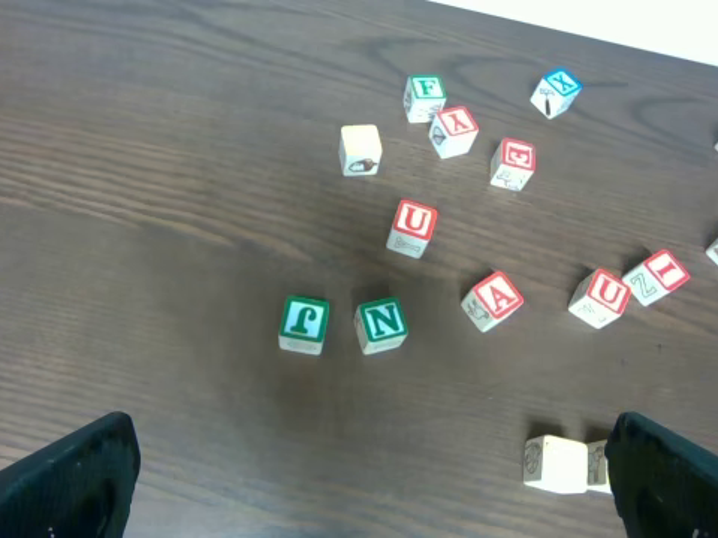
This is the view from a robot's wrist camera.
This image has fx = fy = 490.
[request] Estimate the distance between the camera and the spot at (x=458, y=307). Reply in plain English.
[reply] About 381 mm from the camera.
[request] Estimate the distance between the camera and the spot at (x=593, y=129). Reply in plain English.
[reply] About 484 mm from the camera.
[request] Estimate the distance between the camera and the spot at (x=198, y=59). Reply in plain English.
[reply] About 464 mm from the camera.
[request] Estimate the distance between the camera and the spot at (x=376, y=443). Reply in plain English.
[reply] About 330 mm from the camera.
[request] Estimate the distance between the camera and the spot at (x=575, y=308). Reply in plain English.
[reply] About 384 mm from the camera.
